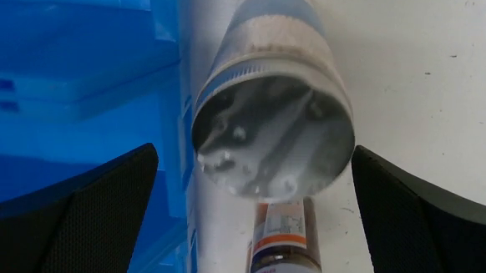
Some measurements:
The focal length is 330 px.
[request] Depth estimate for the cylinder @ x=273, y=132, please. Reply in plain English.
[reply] The z-distance from the camera to the cylinder @ x=273, y=132 is 107 millimeters.
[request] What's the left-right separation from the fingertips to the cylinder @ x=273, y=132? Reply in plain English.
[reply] For the fingers to line up with the cylinder @ x=273, y=132, the hand should shift 8 millimeters to the right.
